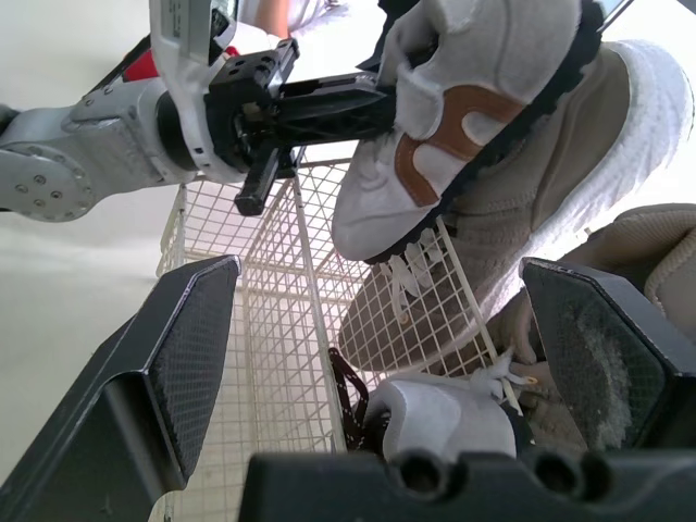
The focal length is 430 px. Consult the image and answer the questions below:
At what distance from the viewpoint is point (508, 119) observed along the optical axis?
0.516 ft

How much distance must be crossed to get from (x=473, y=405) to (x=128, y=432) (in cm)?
14.2

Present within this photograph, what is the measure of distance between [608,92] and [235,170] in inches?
7.60

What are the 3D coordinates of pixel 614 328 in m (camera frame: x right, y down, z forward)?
(0.043, 0.011, 0.068)

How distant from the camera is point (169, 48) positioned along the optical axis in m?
0.18

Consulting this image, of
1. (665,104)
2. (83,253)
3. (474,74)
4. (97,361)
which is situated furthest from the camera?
(83,253)

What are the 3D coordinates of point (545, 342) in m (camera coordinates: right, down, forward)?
(0.042, 0.018, 0.092)

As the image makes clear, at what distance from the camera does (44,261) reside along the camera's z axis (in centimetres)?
30.0

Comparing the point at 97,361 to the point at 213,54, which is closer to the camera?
the point at 97,361

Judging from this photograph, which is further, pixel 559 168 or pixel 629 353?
pixel 559 168

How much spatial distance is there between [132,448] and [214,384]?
0.03 m

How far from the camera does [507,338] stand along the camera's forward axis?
20.1cm

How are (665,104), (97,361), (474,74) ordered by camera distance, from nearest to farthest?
(97,361), (474,74), (665,104)

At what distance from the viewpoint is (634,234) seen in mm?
157

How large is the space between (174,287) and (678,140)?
10.07 inches

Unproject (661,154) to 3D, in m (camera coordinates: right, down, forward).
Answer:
(0.162, -0.055, 0.219)

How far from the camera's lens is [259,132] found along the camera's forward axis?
0.22 m

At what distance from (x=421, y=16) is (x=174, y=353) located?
0.15 meters

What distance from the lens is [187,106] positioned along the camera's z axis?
203mm

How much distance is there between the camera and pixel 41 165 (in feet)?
0.74

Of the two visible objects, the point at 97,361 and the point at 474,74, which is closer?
the point at 97,361

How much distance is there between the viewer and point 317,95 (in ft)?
0.67

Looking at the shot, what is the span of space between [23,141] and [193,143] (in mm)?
95
